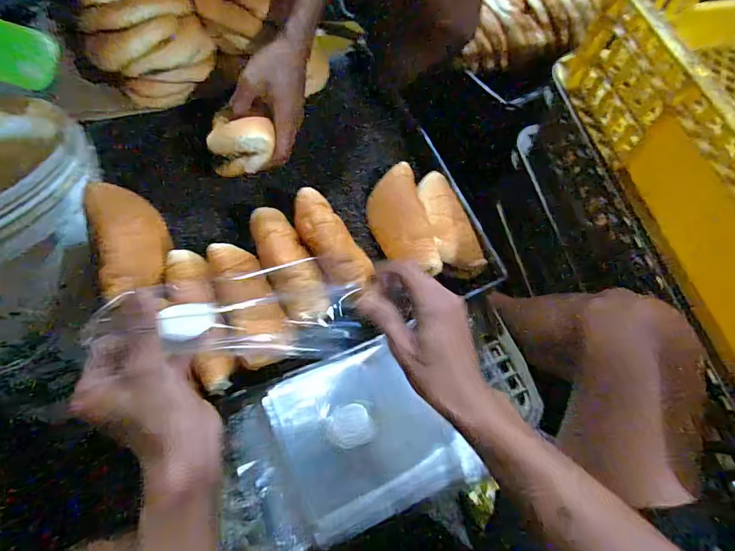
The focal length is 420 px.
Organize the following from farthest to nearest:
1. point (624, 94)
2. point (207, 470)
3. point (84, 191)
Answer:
point (84, 191) > point (624, 94) > point (207, 470)

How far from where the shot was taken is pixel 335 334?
0.477 m

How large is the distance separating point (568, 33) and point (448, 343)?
0.702 m

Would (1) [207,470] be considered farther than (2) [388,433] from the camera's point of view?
No

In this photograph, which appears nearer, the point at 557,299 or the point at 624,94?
the point at 624,94

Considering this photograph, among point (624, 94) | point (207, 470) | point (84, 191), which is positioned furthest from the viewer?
point (84, 191)

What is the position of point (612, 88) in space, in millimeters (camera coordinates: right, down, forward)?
(271, -207, 456)

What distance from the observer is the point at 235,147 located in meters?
0.450

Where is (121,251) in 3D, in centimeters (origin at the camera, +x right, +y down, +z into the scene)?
(-27.0, -2.6, 46.0)

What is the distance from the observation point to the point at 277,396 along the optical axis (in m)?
0.458

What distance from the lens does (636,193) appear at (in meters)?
0.453

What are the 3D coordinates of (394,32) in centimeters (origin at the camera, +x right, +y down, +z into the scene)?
(4.0, -36.9, 61.9)

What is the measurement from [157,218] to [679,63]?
1.844 feet

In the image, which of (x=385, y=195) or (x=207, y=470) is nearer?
(x=207, y=470)

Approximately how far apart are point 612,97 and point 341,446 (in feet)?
1.575

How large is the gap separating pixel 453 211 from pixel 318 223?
0.607ft

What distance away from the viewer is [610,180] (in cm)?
48.4

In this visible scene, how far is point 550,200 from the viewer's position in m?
0.601

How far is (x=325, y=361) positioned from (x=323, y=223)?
0.157 metres

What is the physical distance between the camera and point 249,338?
0.458m

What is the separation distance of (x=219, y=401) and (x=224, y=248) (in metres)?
0.166

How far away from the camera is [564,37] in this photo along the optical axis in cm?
74.4

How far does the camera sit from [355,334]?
0.477m
